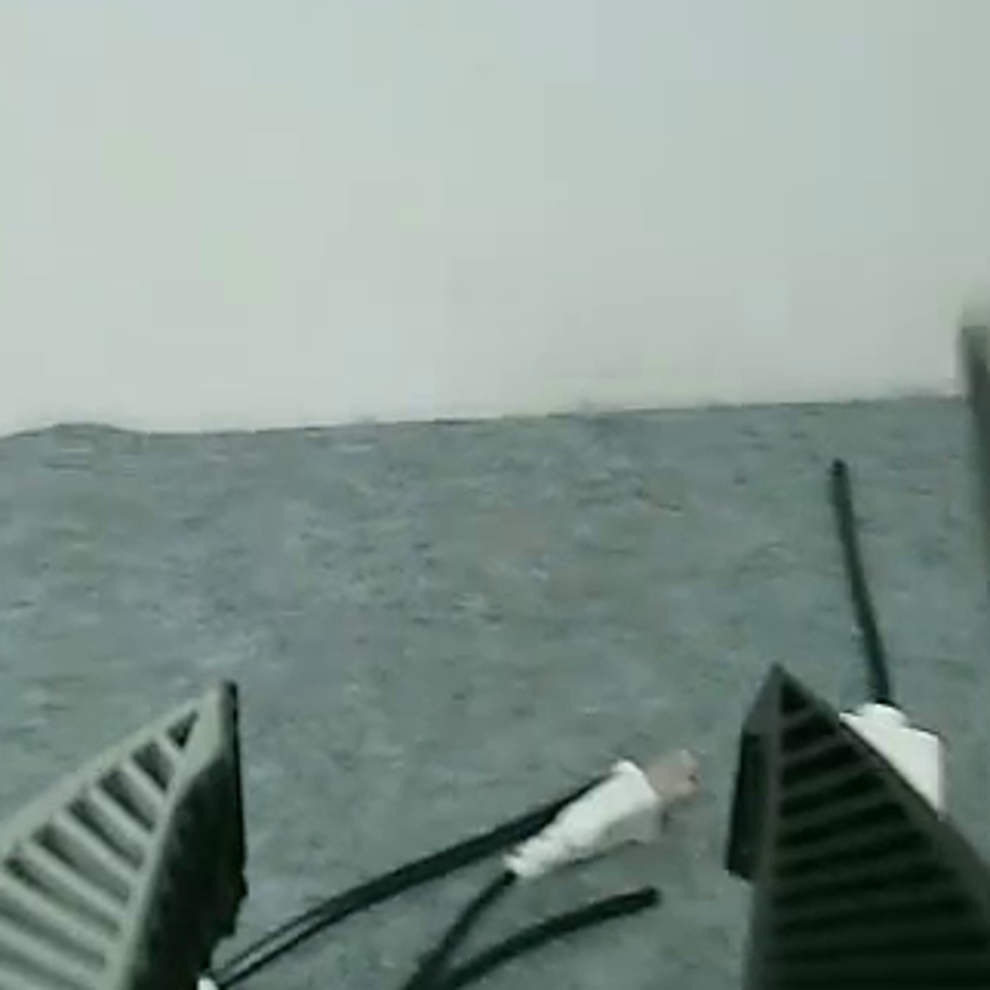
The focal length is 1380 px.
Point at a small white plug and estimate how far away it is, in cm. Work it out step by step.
Location: (619, 813)
Opposite edges: (546, 875), (690, 754)
Size in pixels = √((690 - 546)² + (875 - 754)²) = 188 px
Physical size ≈ 4.7 cm
Distance from the camera = focal length · physical size / size in pixels = 1380 · 4.7 / 188 = 34.5 cm
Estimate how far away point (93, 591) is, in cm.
43.2
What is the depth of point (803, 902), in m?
0.093
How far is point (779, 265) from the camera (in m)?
0.478
